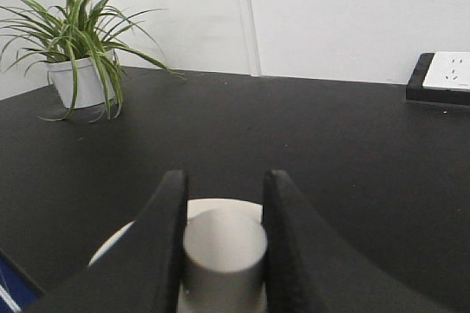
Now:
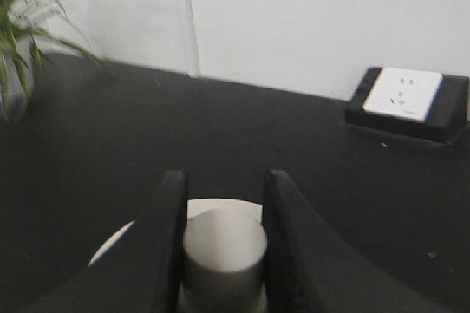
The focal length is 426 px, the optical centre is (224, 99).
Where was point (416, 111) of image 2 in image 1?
[468, 83]
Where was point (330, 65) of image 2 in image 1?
[386, 55]
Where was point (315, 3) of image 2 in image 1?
[370, 3]
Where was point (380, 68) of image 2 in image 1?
[432, 53]
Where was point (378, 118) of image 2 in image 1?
[436, 92]
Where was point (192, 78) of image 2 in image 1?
[254, 77]
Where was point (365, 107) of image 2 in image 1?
[424, 85]
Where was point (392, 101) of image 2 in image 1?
[446, 77]
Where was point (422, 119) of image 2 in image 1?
out of view
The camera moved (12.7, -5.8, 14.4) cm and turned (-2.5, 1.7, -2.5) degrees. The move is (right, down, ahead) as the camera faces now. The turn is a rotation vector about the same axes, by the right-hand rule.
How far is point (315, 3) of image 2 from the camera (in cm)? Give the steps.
Same point in image 1: (370, 3)
Lens distortion: small
With the camera's turn undone = (370, 3) rotated by (2.5, -1.7, 2.5) degrees = (362, -9)
Shift in x = 362 - 315 = 47 px
Pixels from centre = 362 - 224 = 138 px
Depth = (focal length * move right - pixels from centre * move ahead) / shift = (426 * 12.7 - 138 * 14.4) / 47 = (5410.2 - 1987.2) / 47 = 3423 / 47 = 72.8 cm
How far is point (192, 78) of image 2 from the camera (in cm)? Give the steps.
Same point in image 1: (254, 77)
Lens distortion: small
With the camera's turn undone = (254, 77) rotated by (2.5, -1.7, 2.5) degrees = (243, 59)
Shift in x = 243 - 192 = 51 px
Pixels from centre = 243 - 224 = 19 px
Depth = (focal length * move right - pixels from centre * move ahead) / shift = (426 * 12.7 - 19 * 14.4) / 51 = (5410.2 - 273.6) / 51 = 5136.6 / 51 = 100.7 cm
